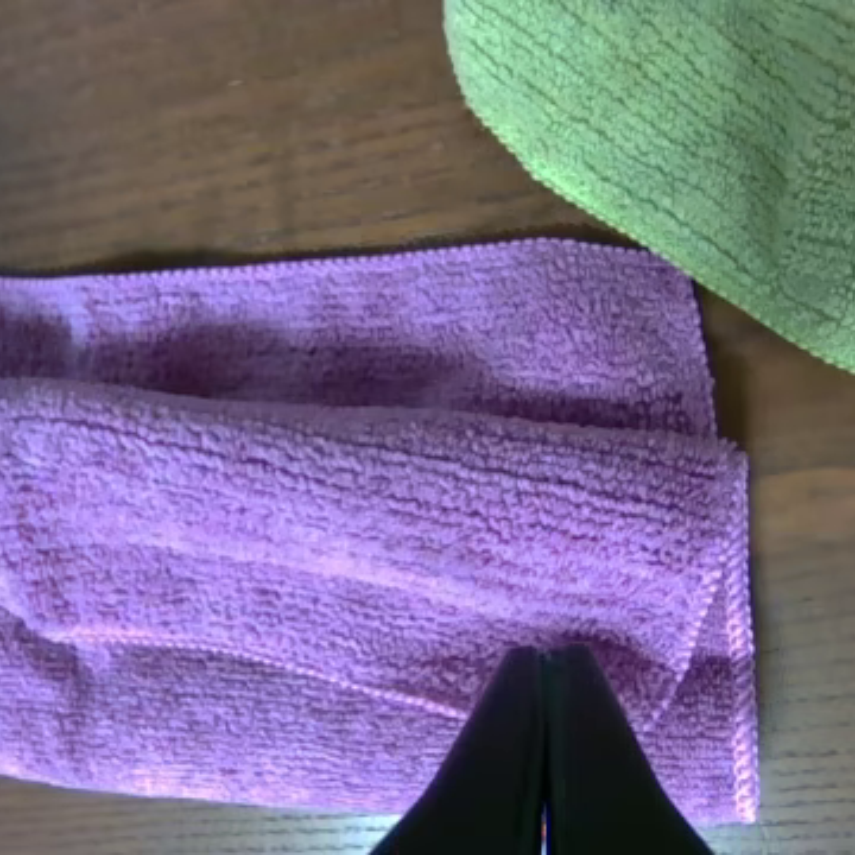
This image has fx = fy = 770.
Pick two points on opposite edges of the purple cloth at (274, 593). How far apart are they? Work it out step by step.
True size ≈ 12.5 cm
Edge pixels: (274, 264), (274, 803)
Apparent size = 803 - 264 = 539 px
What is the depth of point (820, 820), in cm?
17.0
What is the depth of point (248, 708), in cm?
17.6
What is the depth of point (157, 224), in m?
0.191
